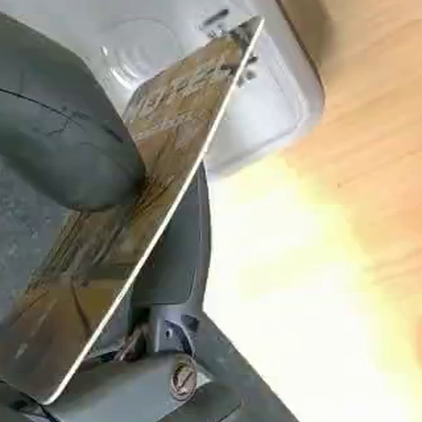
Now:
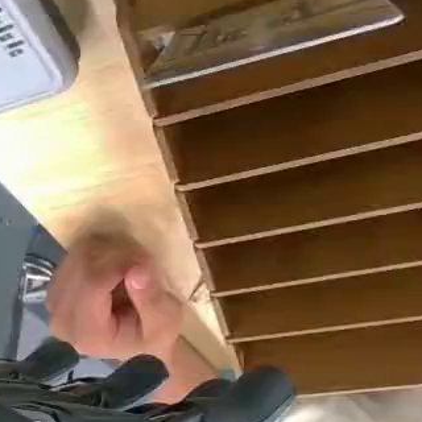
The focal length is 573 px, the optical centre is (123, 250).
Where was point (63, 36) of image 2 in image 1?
[308, 60]
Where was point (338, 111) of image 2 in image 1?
out of view
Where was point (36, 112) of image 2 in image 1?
[251, 196]
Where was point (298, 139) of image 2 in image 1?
out of view
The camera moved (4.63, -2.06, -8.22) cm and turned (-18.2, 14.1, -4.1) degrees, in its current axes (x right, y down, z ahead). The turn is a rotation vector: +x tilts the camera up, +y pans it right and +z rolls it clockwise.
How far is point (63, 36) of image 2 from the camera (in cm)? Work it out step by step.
Same point in image 1: (308, 60)
Lens distortion: small
Without the rotation = (308, 60) rotated by (18.2, -14.1, 4.1) degrees = (199, -145)
Parallax in y = -145 − 36 = -181 px
Pixels from centre = -145 − 250 = -395 px
Depth = (focal length × move down − pixels from centre × move ahead) / parallax = (573 × (-2.06) − (-395) × (-8.22)) / (-181) = (-1180.38 − 3246.9) / (-181) = -4427.28 / (-181) = 24.5 cm
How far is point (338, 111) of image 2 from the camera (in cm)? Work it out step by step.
Same point in image 1: out of view, so can't triangulate
Depth by eye ≈ 19.5 cm
